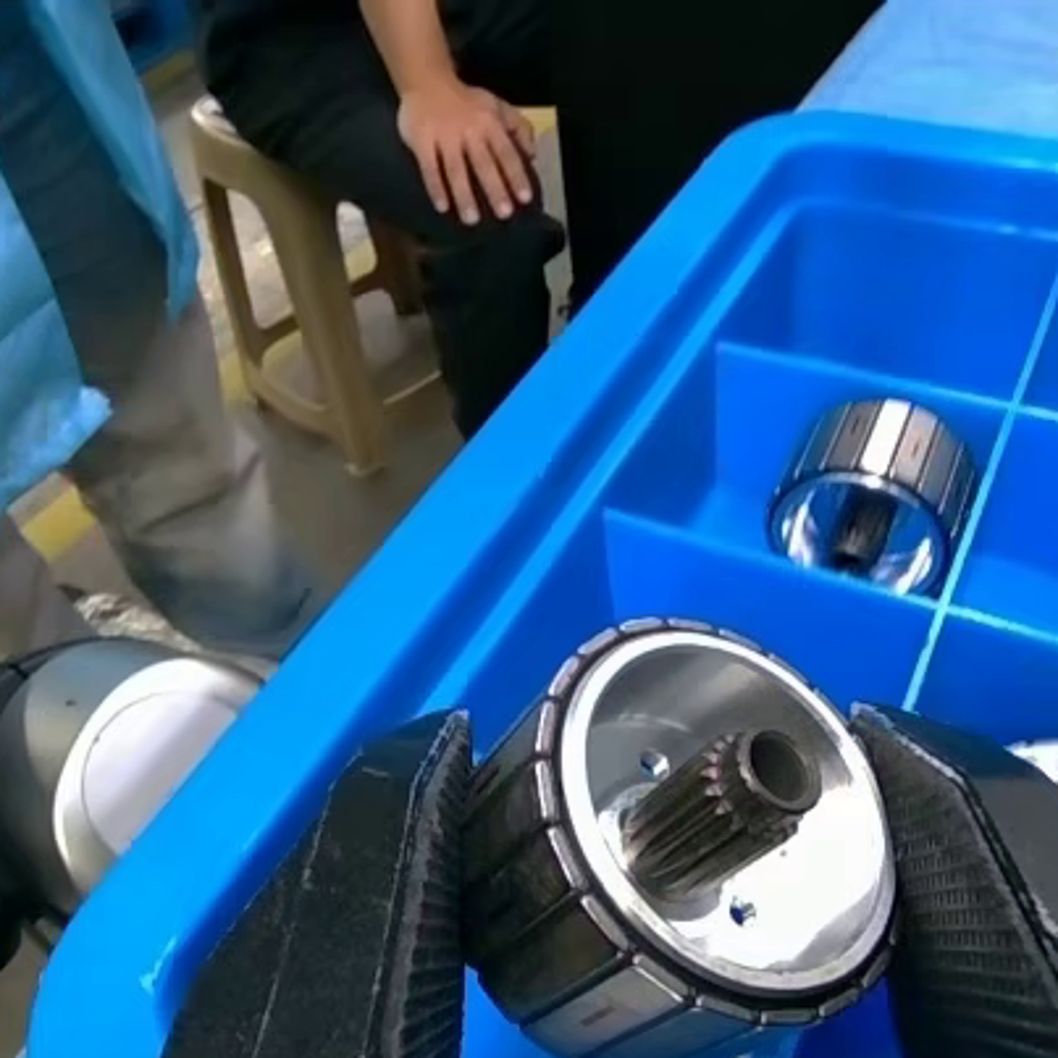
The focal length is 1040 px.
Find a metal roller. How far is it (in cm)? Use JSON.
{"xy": [683, 880], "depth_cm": 8.1}
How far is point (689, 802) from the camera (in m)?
0.077
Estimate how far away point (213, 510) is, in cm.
88.6
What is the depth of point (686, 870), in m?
0.080
